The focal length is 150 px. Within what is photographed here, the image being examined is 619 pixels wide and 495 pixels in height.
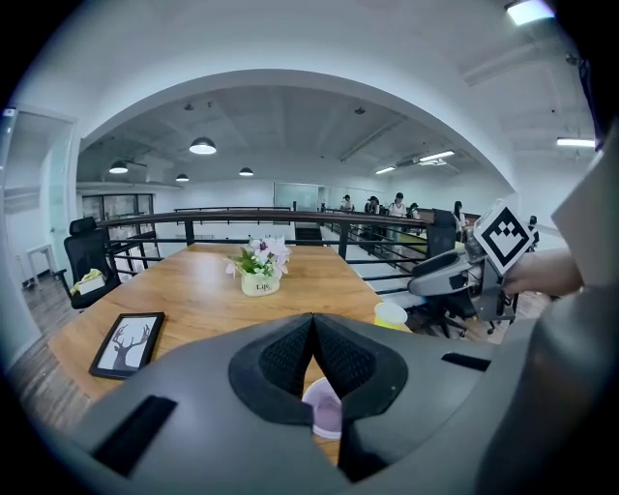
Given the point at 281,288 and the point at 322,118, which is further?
the point at 322,118

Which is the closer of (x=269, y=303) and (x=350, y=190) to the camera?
(x=269, y=303)

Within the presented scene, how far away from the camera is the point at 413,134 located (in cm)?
312.5

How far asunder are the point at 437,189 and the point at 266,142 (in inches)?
252.87

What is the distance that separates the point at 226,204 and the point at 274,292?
637.1cm

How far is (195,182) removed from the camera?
4.878 metres

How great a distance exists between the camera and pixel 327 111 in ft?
9.848

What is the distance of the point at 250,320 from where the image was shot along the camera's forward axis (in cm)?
33.7

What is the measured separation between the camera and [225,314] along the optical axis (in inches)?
13.42

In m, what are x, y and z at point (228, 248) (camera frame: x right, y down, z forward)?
(-0.514, 0.023, 0.852)

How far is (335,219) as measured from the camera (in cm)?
111.9

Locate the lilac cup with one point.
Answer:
(325, 411)

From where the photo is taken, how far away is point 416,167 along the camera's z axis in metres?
4.735

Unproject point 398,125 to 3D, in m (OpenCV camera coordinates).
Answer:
(2.403, -3.265, 2.913)

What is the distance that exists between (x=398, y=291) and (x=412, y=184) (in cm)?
566.1

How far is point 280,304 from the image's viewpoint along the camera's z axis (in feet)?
1.370

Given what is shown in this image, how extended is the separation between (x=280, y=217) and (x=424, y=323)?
1712mm

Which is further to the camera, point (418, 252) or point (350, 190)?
point (350, 190)
